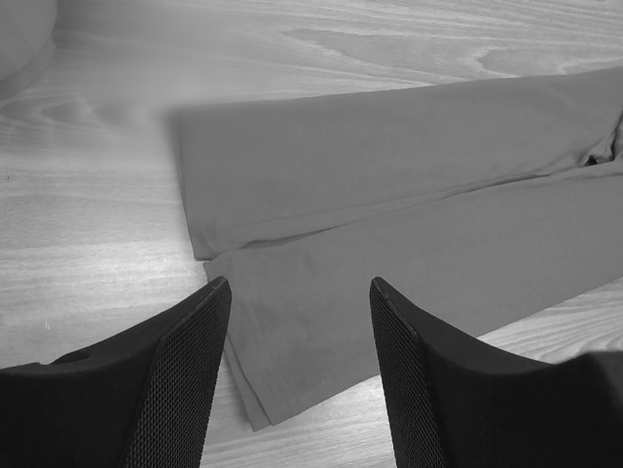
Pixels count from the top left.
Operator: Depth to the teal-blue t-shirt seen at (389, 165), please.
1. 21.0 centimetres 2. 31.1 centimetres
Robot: 2
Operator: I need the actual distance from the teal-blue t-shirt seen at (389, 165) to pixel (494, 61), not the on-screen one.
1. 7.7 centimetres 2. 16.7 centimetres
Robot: 2
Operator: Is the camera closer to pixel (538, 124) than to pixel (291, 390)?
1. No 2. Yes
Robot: 1
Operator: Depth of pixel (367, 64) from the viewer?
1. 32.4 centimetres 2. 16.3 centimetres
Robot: 1
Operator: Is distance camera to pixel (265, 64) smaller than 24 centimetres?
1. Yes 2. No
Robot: 2
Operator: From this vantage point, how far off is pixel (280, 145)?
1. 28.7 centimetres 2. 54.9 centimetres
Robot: 1
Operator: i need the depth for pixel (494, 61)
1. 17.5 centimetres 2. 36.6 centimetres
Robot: 2
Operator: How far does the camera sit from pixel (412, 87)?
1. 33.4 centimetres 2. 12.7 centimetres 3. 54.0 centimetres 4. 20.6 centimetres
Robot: 1
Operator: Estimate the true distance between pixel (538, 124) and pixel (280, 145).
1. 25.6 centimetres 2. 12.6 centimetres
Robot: 1
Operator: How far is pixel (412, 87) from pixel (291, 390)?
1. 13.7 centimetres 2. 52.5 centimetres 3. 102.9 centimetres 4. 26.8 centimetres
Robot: 4
